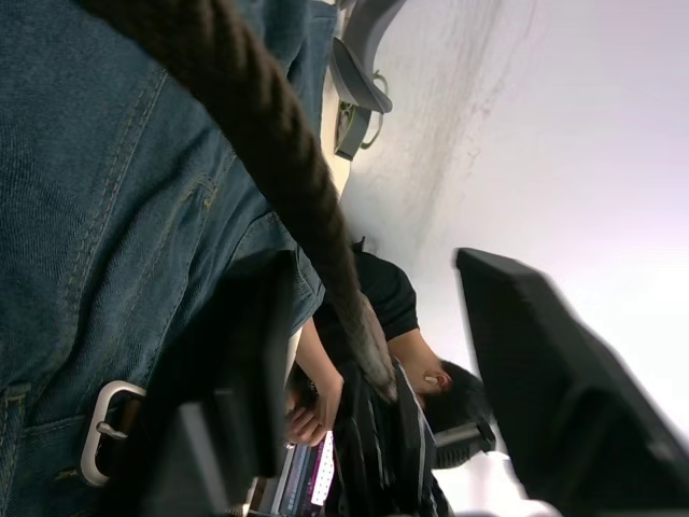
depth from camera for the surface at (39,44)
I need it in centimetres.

12 cm

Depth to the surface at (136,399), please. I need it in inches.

8 in

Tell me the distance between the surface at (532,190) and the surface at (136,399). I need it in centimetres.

83 cm

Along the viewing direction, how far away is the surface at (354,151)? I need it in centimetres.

57 cm

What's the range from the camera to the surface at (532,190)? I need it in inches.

33 in

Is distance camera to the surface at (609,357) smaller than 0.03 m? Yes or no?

no

